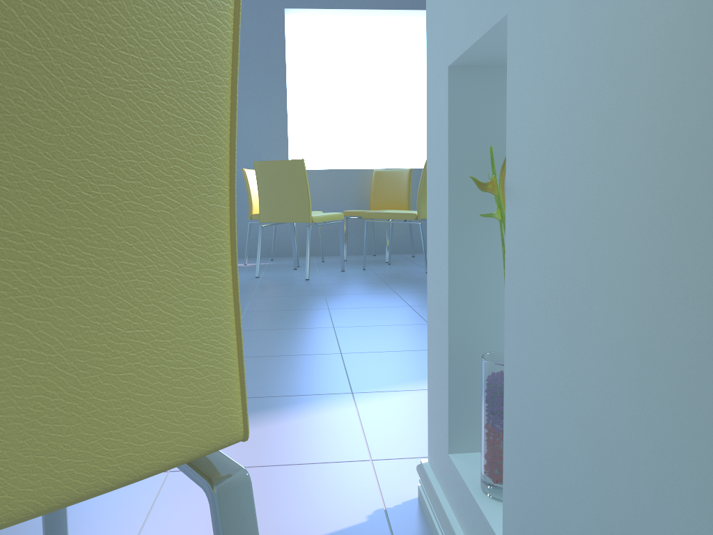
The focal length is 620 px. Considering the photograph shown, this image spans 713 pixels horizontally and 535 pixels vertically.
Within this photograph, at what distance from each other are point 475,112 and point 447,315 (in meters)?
0.26

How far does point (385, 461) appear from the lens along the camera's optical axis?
3.59ft

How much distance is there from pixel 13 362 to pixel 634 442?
1.04ft

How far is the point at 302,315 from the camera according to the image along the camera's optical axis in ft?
8.21

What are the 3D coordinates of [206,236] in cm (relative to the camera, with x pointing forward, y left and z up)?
(31, 8, 2)

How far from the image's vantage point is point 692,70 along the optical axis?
0.95 ft

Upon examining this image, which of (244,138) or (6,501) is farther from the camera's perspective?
(244,138)

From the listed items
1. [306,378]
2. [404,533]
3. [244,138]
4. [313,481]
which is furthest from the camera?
[244,138]

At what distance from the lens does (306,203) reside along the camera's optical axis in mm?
3600

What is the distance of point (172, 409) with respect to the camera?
0.30m

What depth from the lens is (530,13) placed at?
49 centimetres

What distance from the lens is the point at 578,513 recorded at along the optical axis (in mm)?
425

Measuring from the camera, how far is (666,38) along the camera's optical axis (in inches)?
12.2

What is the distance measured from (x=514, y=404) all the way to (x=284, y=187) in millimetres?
3178

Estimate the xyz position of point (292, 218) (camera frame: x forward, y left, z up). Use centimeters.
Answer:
(363, 38, 29)

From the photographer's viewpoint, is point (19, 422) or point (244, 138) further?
point (244, 138)

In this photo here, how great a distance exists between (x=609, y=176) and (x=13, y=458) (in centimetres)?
34

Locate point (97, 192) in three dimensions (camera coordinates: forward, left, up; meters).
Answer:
(0.26, 0.11, 0.03)

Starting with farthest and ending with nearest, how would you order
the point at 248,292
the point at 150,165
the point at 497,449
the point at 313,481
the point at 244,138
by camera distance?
the point at 244,138 → the point at 248,292 → the point at 313,481 → the point at 497,449 → the point at 150,165

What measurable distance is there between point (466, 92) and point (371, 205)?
13.8 ft

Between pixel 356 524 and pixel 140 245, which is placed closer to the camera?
pixel 140 245

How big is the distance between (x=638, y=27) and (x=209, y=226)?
0.25 m

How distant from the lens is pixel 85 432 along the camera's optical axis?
264mm
